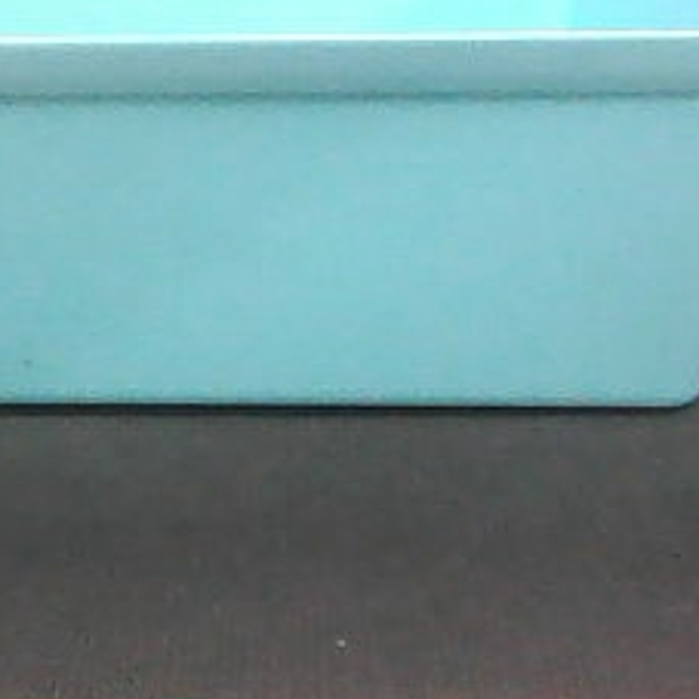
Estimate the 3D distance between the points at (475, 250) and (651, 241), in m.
0.042
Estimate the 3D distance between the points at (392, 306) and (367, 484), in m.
0.046
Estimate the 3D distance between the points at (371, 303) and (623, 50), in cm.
8.5
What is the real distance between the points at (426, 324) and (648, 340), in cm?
5.5
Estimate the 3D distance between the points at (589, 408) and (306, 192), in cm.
9.3
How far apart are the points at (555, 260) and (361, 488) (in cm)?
7.3
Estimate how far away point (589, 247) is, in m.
0.368
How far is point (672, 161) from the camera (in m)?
0.359
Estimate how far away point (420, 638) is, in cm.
30.6
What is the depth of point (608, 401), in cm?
38.7
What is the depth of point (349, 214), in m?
0.369
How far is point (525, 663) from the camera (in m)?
0.297
